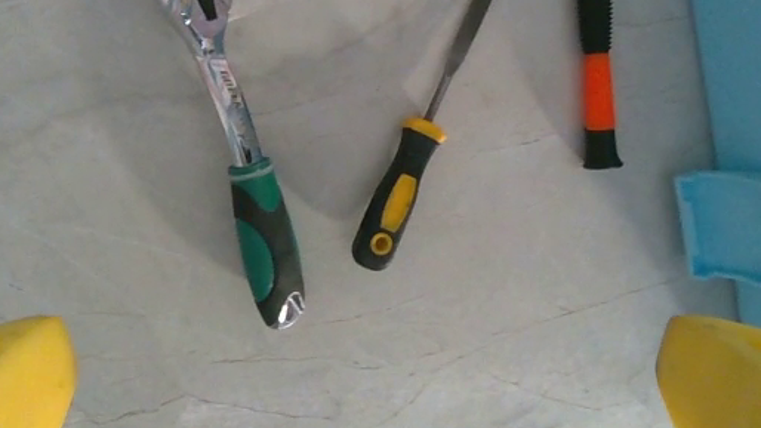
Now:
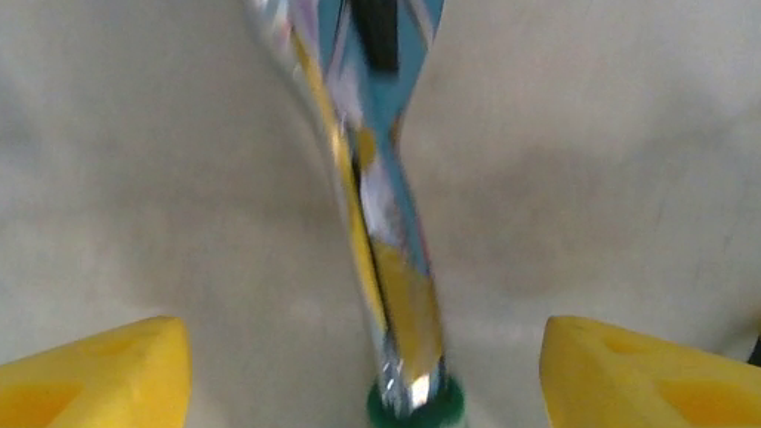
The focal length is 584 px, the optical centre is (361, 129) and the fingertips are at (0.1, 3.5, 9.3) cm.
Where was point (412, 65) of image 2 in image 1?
[223, 16]
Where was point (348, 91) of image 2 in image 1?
[200, 28]
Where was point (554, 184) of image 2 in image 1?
[297, 71]
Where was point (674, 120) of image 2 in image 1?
[340, 38]
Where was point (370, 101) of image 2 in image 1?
[209, 31]
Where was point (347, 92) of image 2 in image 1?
[199, 29]
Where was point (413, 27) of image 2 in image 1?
[221, 1]
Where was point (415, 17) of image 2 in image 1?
out of view
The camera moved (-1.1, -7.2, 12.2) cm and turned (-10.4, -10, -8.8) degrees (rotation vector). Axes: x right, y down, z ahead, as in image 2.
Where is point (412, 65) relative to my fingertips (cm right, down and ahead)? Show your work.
Same point in image 1: (223, 16)
Lens distortion: small
With the camera's turn undone = (223, 16) rotated by (10.4, 10, 8.8) degrees = (350, -108)
Parallax in y = -108 − 65 = -173 px
Pixels from centre = -108 − 129 = -237 px
Depth = (focal length × move down − pixels from centre × move ahead) / parallax = (584 × (-7.2) − (-237) × 12.2) / (-173) = (-4204.8 − (-2891.4)) / (-173) = -1313.4 / (-173) = 7.6 cm
Right of the camera = (x − centre x) × depth / focal length = (412 − 361) × 7.6 / 584 = 0.7 cm
Down from the camera = (y − centre y) × depth / focal length = (65 − 129) × 7.6 / 584 = -0.8 cm
From the fingertips = (right, down, depth) − fingertips = (0.7, -0.8, 7.6) − (0.1, 3.5, 9.3) = (0.6, -4.3, -1.7) cm
Would closing now pinch that exact spot? no
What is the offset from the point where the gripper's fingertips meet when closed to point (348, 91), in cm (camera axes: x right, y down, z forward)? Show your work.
Same point in image 1: (200, 28)
Lens distortion: small
With the camera's turn undone = (200, 28) rotated by (10.4, 10, 8.8) degrees = (326, -98)
Parallax in y = -98 − 91 = -189 px
Pixels from centre = -98 − 129 = -227 px
Depth = (focal length × move down − pixels from centre × move ahead) / parallax = (584 × (-7.2) − (-227) × 12.2) / (-189) = (-4204.8 − (-2769.4)) / (-189) = -1435.4 / (-189) = 7.6 cm
Right of the camera = (x − centre x) × depth / focal length = (348 − 361) × 7.6 / 584 = -0.2 cm
Down from the camera = (y − centre y) × depth / focal length = (91 − 129) × 7.6 / 584 = -0.5 cm
From the fingertips = (right, down, depth) − fingertips = (-0.2, -0.5, 7.6) − (0.1, 3.5, 9.3) = (-0.3, -4.0, -1.7) cm
Would closing now pinch that exact spot? no
